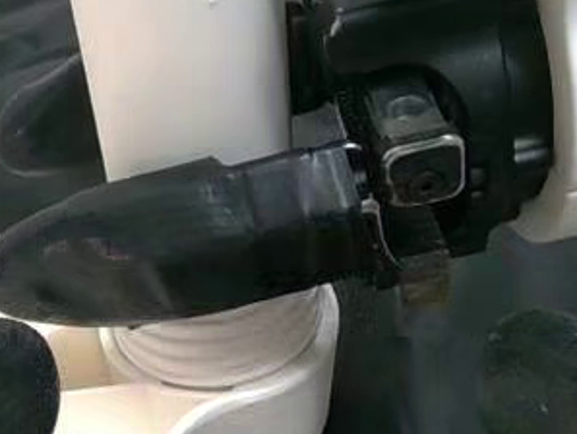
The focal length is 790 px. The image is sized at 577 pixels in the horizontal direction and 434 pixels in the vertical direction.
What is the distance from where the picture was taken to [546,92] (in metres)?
0.135

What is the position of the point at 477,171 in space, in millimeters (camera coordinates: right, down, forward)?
(31, -7, 136)

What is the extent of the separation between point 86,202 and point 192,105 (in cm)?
2.4

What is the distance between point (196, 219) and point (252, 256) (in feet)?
0.035

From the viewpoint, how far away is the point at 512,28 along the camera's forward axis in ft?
0.432

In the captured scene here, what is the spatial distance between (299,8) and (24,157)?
0.279 ft

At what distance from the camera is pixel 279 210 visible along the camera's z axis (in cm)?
12.4

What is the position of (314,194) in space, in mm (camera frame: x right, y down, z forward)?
(4, -3, 124)

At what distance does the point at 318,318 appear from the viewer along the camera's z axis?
0.624 feet

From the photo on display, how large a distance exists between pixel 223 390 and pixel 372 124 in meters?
0.080

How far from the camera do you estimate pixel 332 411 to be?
0.211m

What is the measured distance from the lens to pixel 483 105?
13.3cm

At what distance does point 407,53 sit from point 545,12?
0.83 inches

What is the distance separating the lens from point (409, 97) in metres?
0.128

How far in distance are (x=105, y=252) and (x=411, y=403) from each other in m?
0.115

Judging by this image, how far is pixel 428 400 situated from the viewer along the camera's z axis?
21.2cm

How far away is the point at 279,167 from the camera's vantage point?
125mm

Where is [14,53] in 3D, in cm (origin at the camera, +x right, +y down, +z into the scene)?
(-14.4, -8.5, 41.0)
